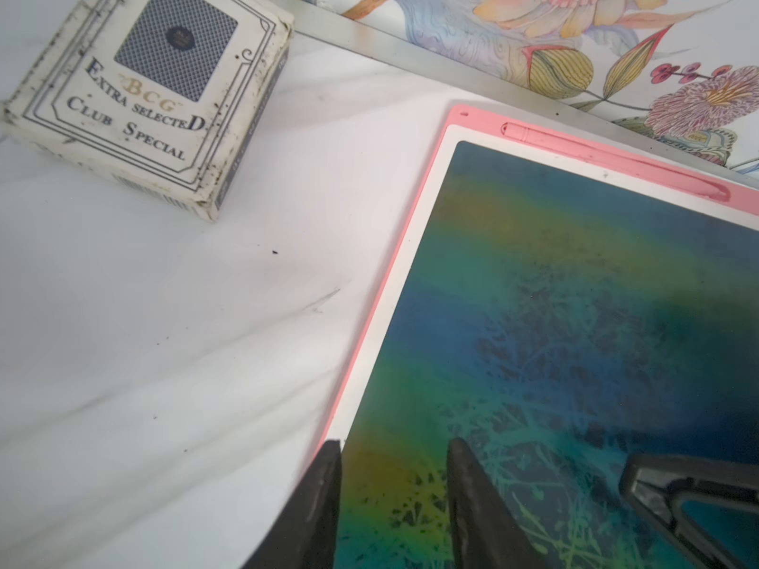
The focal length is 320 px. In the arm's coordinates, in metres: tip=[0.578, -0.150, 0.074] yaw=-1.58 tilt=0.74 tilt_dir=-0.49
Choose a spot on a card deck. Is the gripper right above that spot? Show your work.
Card deck: pixel (143, 99)
Spot straight below the gripper: (355, 421)
Error right in the picture ~ -0.085 m
Error up in the picture ~ 0.113 m
Picture right, in the arm's axes = (cos(yaw), sin(yaw)) = (cos(-1.58), sin(-1.58)) = (-0.009, -1.000)
Picture up, in the arm's axes = (-sin(yaw), cos(yaw)) = (1.000, -0.009)
Move = error right * picture right + error up * picture up = -0.085 * (-0.009, -1.000) + 0.113 * (1.000, -0.009) = (0.114, 0.084) m
Goal = tip + move = (0.578, -0.150) + (0.114, 0.084) = (0.692, -0.066) m
Length of the move = sqrt(0.114**2 + 0.084**2) = 0.142 m
Lined up (within 0.02 m)? 0.142 >= 0.02, so no
